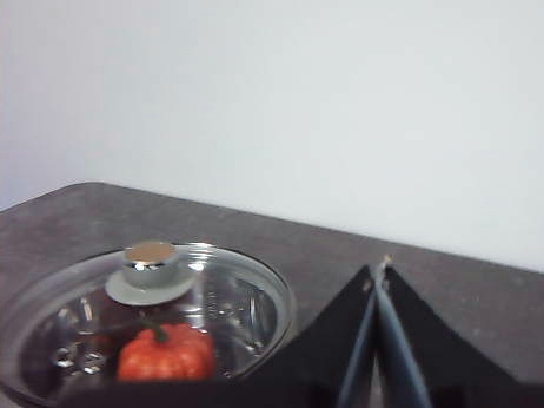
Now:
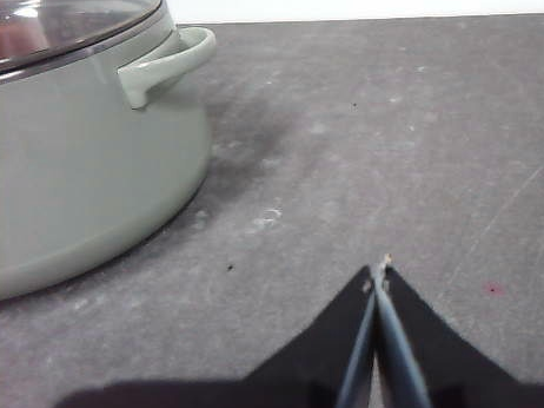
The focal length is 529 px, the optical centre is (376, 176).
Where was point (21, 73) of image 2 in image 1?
hidden
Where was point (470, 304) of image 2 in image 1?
out of view
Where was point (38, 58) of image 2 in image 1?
hidden
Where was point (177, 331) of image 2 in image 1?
out of view
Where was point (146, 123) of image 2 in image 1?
out of view
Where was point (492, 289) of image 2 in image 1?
out of view
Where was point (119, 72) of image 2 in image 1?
hidden
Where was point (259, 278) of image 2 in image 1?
out of view
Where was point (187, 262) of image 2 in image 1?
out of view
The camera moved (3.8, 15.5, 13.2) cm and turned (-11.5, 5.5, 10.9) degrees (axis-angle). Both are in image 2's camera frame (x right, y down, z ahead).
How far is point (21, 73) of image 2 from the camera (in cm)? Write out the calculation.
In image 1: hidden, so can't triangulate
Depth by eye ~ 25.6 cm
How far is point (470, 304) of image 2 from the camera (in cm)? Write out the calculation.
In image 1: out of view, so can't triangulate
Depth by eye ~ 28.6 cm
